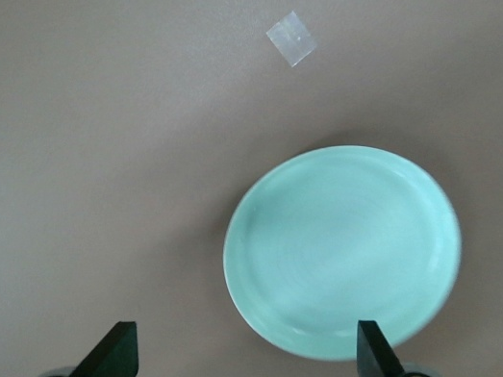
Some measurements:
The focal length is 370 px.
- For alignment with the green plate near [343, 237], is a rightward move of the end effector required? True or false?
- true
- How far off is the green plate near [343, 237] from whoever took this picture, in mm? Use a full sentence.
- The green plate near [343, 237] appears at a camera distance of 300 mm.
